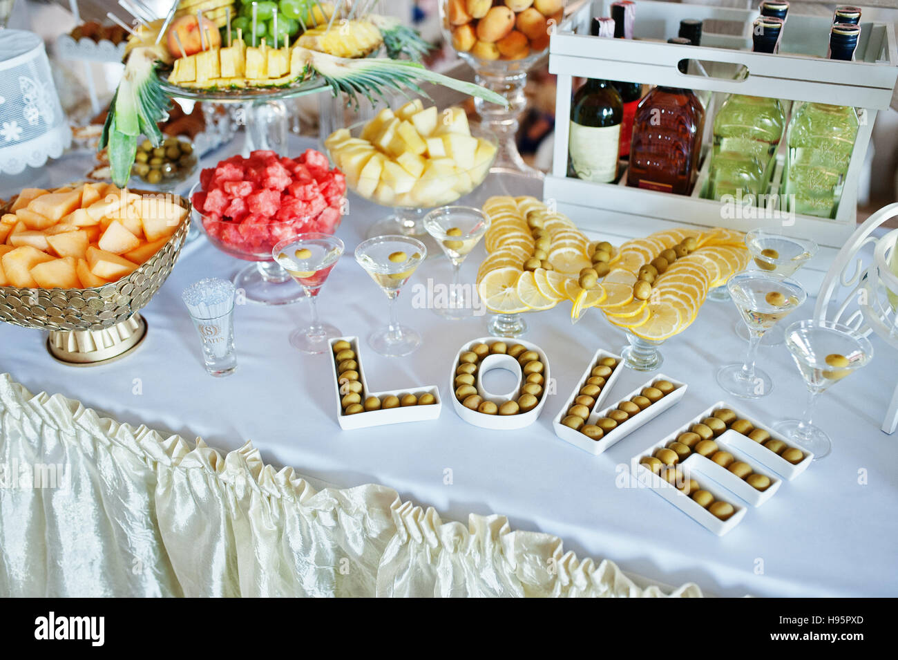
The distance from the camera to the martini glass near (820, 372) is 1.20 meters.
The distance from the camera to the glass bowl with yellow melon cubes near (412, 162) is 1.51 meters.
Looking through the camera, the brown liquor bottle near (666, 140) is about 1.48 meters away.
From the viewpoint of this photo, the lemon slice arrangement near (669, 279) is 1.36 meters away.
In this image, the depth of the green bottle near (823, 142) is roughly 1.39 meters.
